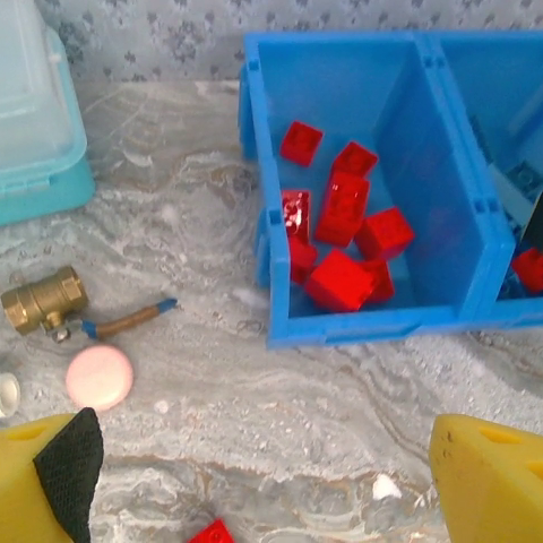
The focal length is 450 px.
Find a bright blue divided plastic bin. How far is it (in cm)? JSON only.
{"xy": [339, 328], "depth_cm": 31.7}
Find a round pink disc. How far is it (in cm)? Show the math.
Pixel: (100, 376)
Opposite edges: (66, 378), (134, 378)
Apparent size = 134 - 66 = 68 px
Real size: about 4.9 cm
Depth = focal length * real size / apparent size = 450 * 4.9 / 68 = 32.4 cm
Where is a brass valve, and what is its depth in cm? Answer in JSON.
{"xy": [45, 300], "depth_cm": 33.7}
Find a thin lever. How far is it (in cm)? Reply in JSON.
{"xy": [131, 321], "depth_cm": 35.0}
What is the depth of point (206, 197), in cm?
42.1
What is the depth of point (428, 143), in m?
0.354
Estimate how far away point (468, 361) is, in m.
0.374
